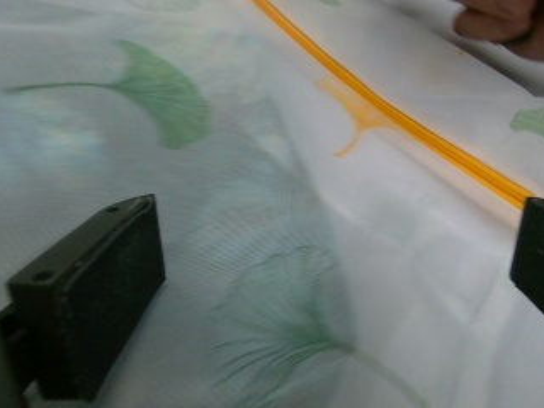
<question>Taking point column 133, row 259 as the reference, how far behind it is point column 463, row 192 in depth? Measure in centimetres.</question>
<answer>It's 8.2 cm farther away.</answer>
<question>what is distance between the zip at column 413, row 128 and point column 463, row 192
Measure in centimetres.</question>
<answer>Around 4.2 cm, point to point.</answer>
<question>Which is farther out, point column 349, row 266 or the zip at column 413, row 128?</question>
<answer>the zip at column 413, row 128</answer>
<question>is point column 328, row 204 further away than 7 cm from cam</question>
<answer>Yes.</answer>
<question>Estimate the depth separation of point column 538, row 39 relative to point column 395, row 298. Measure in centimetres.</question>
<answer>Around 7.5 cm, I think.</answer>
<question>Give me the range from the camera to point column 417, row 362. Measure in centimetres.</question>
<answer>11.9 cm.</answer>
<question>Estimate, in the real 3D scene, the distance from point column 395, row 298 to point column 328, row 204. Measure in centimetres.</question>
<answer>~4.4 cm</answer>
